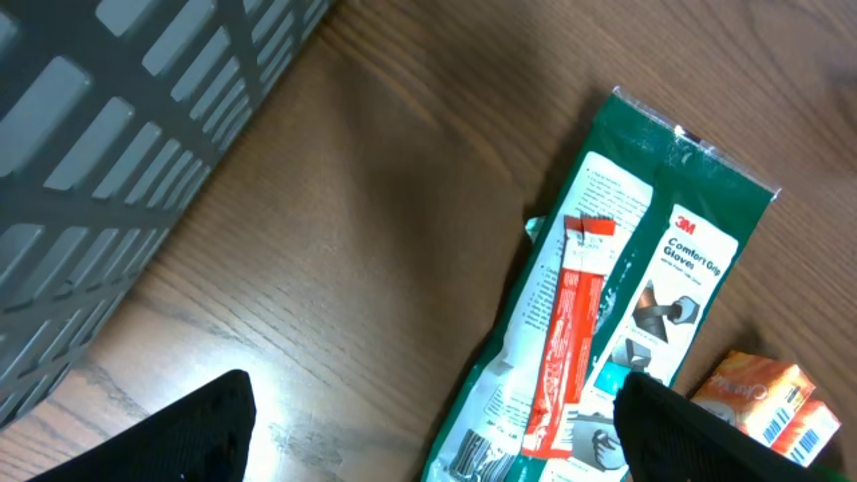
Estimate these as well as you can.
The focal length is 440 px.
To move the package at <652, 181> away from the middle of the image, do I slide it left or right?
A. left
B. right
B.
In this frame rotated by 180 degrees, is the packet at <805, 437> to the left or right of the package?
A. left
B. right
A.
